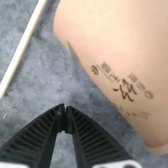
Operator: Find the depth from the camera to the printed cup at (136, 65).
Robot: approximately 0.077m
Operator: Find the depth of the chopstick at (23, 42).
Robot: approximately 0.134m
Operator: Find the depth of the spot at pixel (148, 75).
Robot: approximately 0.076m
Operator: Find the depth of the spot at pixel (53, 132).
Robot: approximately 0.106m
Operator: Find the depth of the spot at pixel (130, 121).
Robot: approximately 0.093m
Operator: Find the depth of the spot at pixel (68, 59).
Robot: approximately 0.136m
